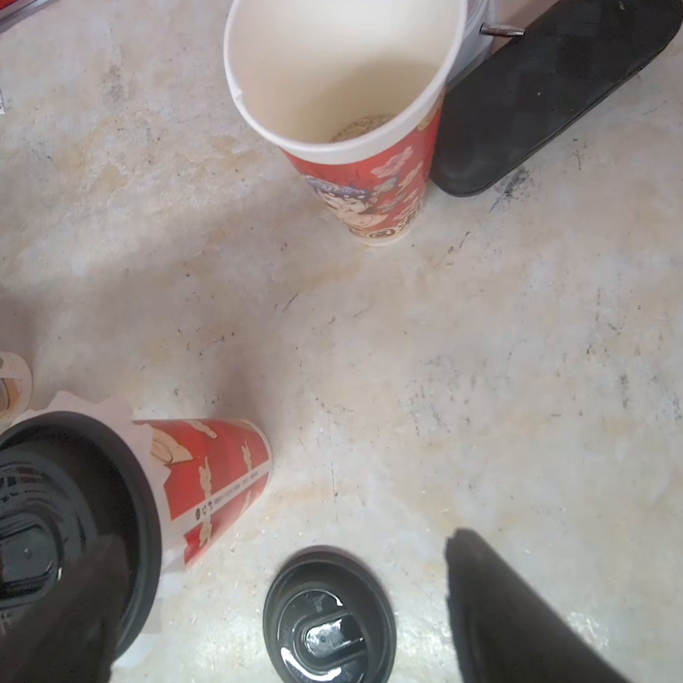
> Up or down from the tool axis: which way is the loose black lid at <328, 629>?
down
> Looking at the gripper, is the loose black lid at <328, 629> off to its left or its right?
right
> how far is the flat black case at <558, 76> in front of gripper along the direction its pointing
23.7 cm
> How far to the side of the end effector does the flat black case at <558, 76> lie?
right: 16.5 cm
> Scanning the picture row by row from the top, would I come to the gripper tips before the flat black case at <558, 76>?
no
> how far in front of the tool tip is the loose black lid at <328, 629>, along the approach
10.8 cm
